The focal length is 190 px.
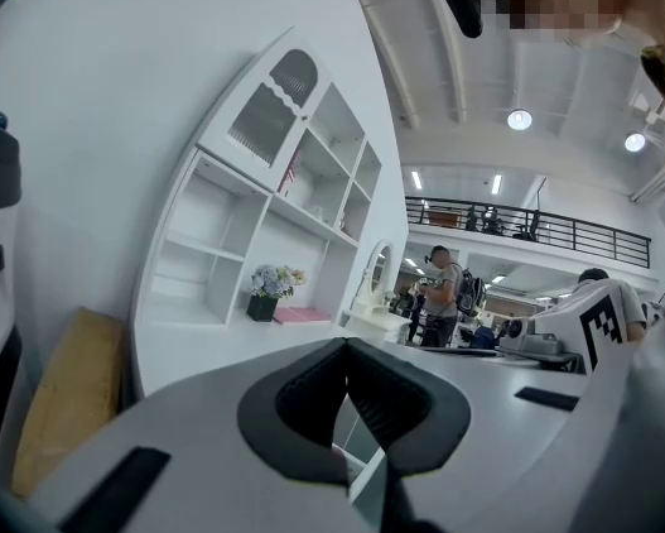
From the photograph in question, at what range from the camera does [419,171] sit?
5.166 m

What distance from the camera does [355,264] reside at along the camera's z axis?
1194mm

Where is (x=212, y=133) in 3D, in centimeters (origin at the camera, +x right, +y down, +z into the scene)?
(-33.0, -34.8, 39.4)

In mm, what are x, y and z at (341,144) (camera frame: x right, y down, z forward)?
(48, -744, 1024)

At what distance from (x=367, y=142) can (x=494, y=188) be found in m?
6.055

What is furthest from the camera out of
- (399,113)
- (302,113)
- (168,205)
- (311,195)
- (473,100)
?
(399,113)

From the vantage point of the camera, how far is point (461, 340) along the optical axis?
3.610 meters

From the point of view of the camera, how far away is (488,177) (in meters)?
4.219

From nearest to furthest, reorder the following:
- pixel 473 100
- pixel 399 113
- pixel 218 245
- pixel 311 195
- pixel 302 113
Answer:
pixel 302 113
pixel 218 245
pixel 311 195
pixel 473 100
pixel 399 113

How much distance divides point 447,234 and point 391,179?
2760 millimetres

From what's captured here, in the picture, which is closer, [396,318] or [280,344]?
[280,344]

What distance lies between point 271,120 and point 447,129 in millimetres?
5934

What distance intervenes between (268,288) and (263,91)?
0.687m

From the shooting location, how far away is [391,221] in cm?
213.2

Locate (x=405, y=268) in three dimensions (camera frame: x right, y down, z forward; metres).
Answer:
(2.040, 0.076, 5.105)

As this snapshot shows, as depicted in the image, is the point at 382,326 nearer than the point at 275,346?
No

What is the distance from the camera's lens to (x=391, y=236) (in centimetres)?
223.1

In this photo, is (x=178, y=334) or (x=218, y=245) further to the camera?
(x=218, y=245)

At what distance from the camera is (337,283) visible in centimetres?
120.2

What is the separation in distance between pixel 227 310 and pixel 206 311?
0.363 ft

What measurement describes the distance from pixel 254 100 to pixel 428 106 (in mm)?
5897

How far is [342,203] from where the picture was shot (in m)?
0.946

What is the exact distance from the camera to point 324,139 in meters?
1.017
